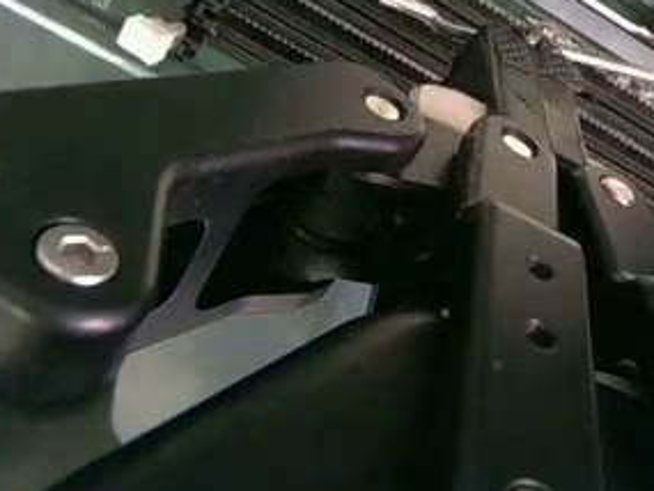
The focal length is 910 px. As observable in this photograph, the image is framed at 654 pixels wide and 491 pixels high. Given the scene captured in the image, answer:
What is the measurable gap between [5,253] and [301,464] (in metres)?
0.027

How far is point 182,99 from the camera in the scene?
0.094 meters

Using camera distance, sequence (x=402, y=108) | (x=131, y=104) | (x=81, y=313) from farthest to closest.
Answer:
(x=402, y=108)
(x=131, y=104)
(x=81, y=313)

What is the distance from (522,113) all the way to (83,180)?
0.069 metres

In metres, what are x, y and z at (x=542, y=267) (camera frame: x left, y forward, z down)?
(-0.022, 0.092, 0.002)

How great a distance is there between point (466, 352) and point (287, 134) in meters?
0.032

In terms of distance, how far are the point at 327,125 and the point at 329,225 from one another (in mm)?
13

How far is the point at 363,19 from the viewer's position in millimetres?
170

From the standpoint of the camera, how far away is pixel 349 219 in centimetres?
10.9

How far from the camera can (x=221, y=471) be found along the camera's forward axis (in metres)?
0.067

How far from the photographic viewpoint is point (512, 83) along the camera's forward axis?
134 millimetres

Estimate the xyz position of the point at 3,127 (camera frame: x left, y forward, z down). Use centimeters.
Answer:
(2.7, 8.1, -1.0)

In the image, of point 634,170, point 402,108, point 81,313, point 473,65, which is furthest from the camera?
point 634,170

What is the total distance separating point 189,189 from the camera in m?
0.088

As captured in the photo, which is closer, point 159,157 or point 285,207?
point 159,157

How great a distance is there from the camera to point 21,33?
17.6cm

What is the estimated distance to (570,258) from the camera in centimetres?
9.5

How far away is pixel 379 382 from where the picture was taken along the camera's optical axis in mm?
80

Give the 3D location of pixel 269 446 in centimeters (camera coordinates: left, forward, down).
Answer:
(0.4, 7.0, 1.5)

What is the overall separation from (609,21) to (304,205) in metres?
0.087

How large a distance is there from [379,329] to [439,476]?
19mm

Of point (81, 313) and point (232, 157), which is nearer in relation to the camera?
point (81, 313)

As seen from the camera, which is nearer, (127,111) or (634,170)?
(127,111)
